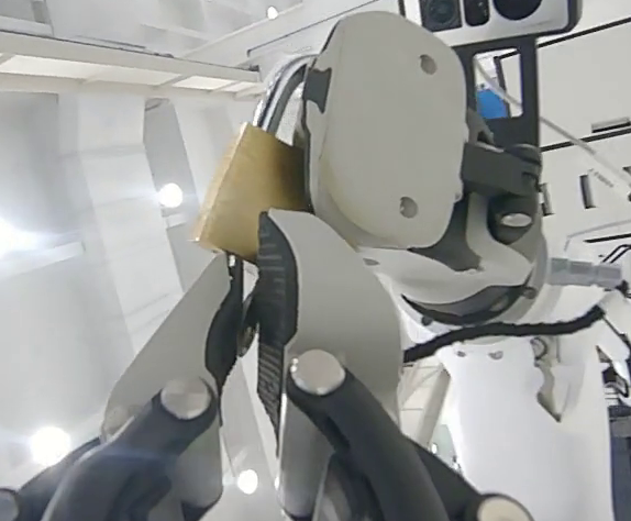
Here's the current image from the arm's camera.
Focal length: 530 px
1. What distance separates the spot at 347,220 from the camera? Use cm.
13.2
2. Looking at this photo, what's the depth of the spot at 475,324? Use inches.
10.5
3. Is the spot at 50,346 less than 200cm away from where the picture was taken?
No.
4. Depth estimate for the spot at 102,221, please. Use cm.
392.5
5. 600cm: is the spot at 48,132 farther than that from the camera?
No.
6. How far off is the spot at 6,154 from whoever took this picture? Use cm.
345.1
